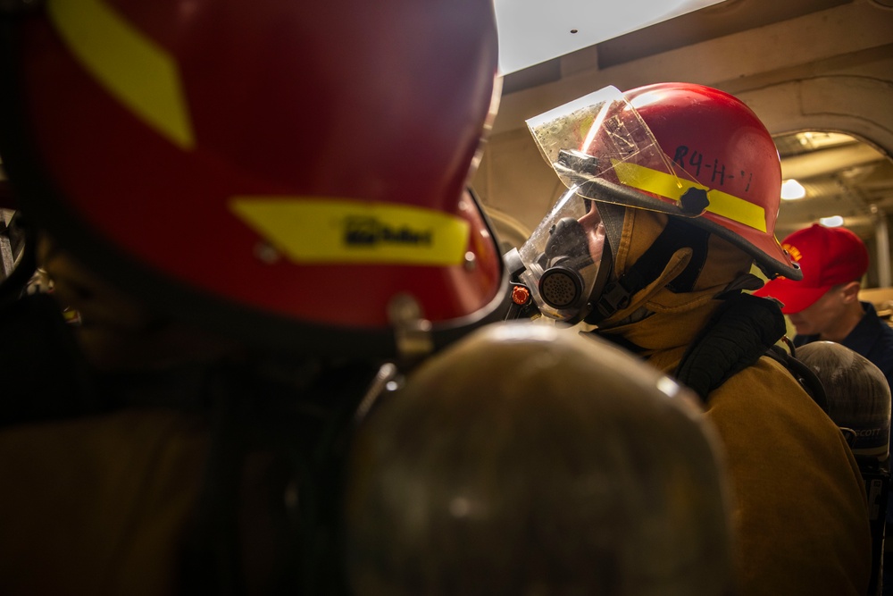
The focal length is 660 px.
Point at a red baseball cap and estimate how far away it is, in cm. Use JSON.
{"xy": [818, 265], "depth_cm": 155.5}
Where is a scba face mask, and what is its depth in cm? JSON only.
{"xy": [566, 258], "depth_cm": 82.1}
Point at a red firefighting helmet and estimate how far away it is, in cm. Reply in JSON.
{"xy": [678, 161], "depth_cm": 81.8}
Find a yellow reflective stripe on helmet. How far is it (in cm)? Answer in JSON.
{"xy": [354, 230], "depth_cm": 36.9}
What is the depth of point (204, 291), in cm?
34.7
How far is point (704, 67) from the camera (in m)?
1.666
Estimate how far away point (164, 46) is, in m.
0.358
